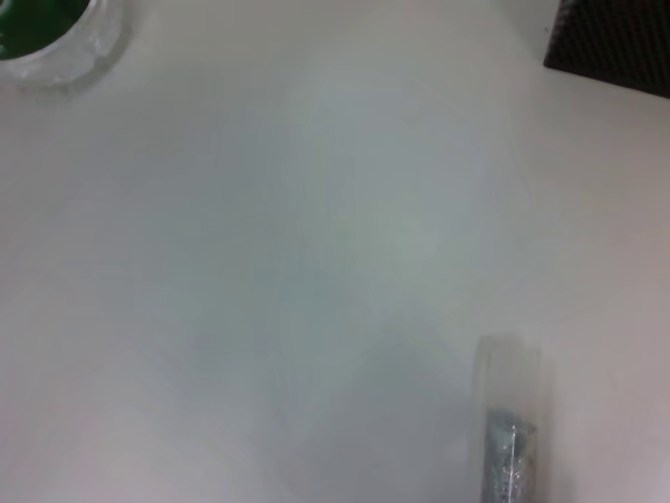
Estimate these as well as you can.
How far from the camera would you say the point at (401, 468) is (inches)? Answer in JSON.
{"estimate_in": 7.6}
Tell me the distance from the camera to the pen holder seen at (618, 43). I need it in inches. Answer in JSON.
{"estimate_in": 7.4}
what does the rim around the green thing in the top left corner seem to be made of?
clear glass or plastic
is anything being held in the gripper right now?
i can't see the gripper holding anything for certain, as no clear grip is visible.
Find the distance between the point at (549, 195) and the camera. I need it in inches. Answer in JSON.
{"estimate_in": 8.1}
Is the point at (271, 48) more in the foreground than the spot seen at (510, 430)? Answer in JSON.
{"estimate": false}
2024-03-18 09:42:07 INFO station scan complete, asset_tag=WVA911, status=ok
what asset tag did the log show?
WVA911
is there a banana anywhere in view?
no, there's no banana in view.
